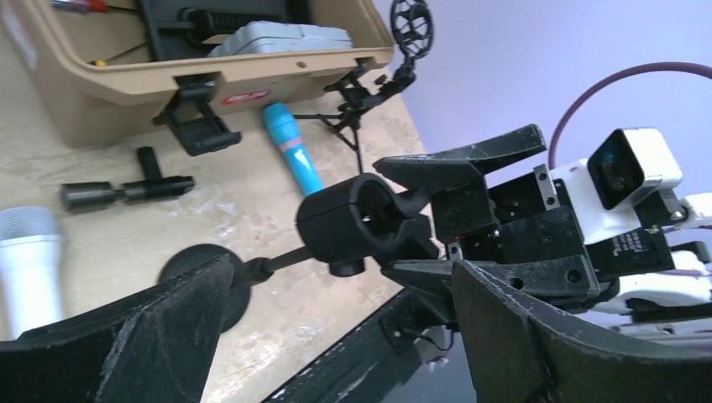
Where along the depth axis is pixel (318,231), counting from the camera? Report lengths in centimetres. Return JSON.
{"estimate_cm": 18.8}

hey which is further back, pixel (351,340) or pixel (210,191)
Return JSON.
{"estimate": "pixel (351,340)"}

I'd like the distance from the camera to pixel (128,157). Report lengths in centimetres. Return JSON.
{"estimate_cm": 41.7}

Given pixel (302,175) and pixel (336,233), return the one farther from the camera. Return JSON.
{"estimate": "pixel (302,175)"}

